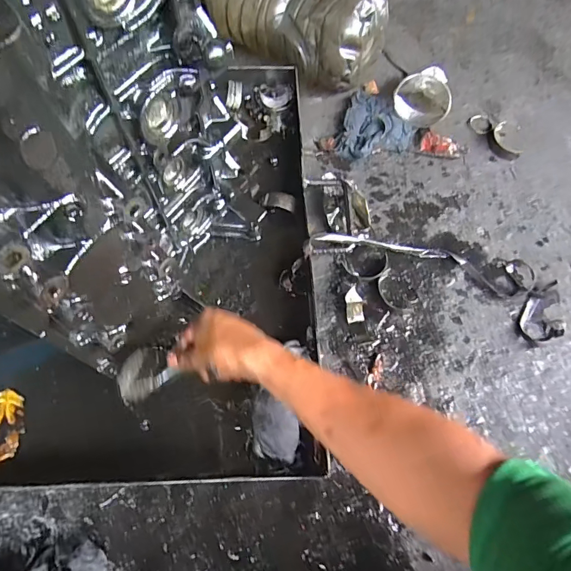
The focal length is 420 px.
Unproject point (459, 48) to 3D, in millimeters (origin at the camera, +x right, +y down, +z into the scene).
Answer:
(368, -502, 885)

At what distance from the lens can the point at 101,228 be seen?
12.67 inches

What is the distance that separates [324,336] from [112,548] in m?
0.371

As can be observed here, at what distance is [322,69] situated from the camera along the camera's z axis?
725 mm

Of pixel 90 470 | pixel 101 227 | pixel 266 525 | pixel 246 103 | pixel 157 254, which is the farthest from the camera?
pixel 246 103

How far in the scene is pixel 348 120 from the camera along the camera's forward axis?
0.758m

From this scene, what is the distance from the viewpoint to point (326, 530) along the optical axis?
50.1 cm

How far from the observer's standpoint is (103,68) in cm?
35.3

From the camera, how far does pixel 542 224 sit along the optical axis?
0.696 meters

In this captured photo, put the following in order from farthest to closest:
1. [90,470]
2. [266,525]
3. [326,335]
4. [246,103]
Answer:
[246,103] > [90,470] > [326,335] > [266,525]

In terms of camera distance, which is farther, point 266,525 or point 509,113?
point 509,113

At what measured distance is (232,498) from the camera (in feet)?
1.694

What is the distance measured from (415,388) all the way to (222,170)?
0.409 meters

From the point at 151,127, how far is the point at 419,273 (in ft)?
1.434

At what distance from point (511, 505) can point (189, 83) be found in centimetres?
42.7

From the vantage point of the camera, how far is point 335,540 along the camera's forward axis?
0.497 m

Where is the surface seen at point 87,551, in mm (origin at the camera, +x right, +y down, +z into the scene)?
(-234, 314, 494)

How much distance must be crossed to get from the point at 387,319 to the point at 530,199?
1.153ft

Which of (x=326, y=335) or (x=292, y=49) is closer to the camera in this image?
(x=326, y=335)

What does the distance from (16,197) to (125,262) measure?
0.391ft

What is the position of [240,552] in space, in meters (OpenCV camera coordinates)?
(-0.053, 0.316, 0.495)

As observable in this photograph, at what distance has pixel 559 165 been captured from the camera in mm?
744

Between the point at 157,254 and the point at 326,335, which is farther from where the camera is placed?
the point at 326,335
